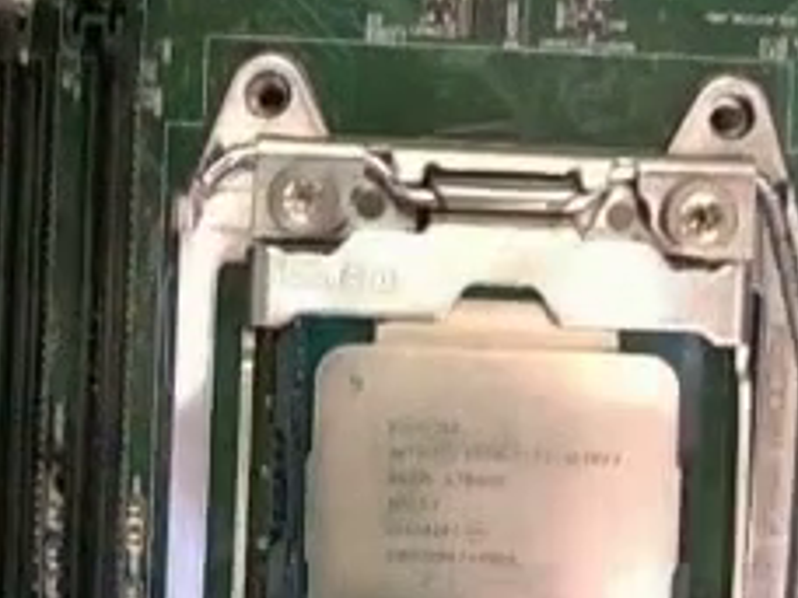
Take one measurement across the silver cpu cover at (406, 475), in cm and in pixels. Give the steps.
Real size ≈ 7.5 cm
Opposite edges: (171, 466), (797, 492)
Size in the image = sqrt((797 - 171)^2 + (492 - 466)^2) = 627 px
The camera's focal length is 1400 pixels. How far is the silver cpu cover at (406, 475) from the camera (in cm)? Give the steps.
Distance = focal length * real size / size in the image = 1400 * 7.5 / 627 = 16.7 cm
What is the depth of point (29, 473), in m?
0.169
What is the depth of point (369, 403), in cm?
16.2
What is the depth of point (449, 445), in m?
0.161
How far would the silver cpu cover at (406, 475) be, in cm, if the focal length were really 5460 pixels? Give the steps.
Distance = focal length * real size / size in the image = 5460 * 7.5 / 627 = 65.3 cm
